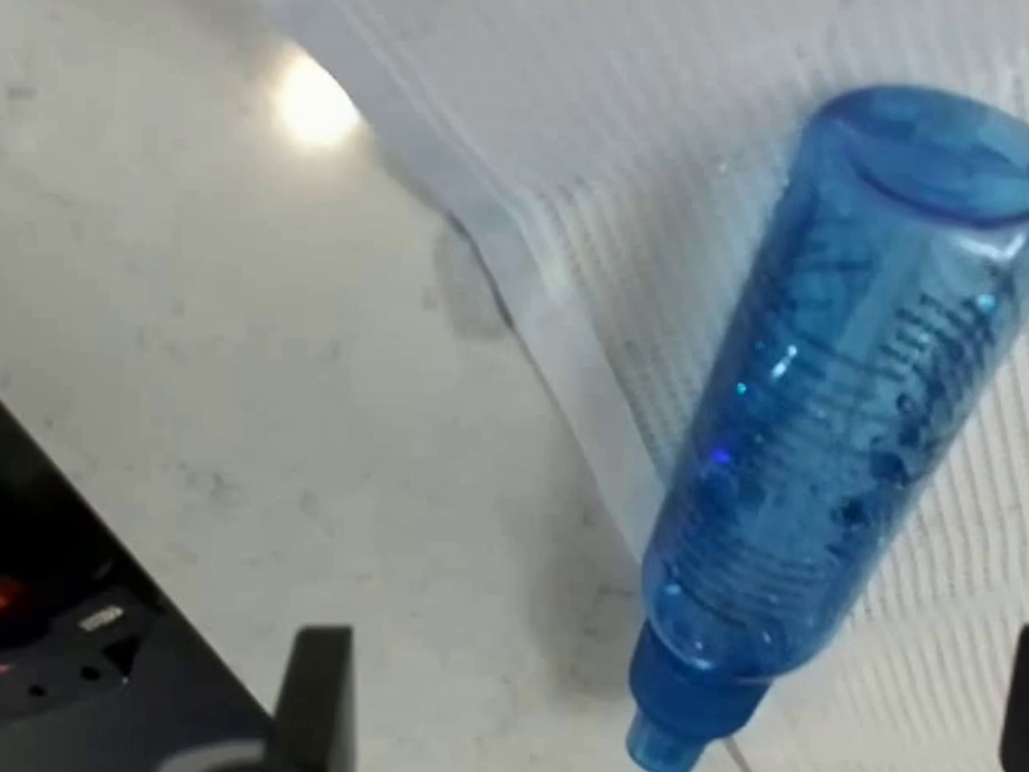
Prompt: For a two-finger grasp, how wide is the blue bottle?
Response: 1.2 inches.

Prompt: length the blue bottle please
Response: 3.7 inches.

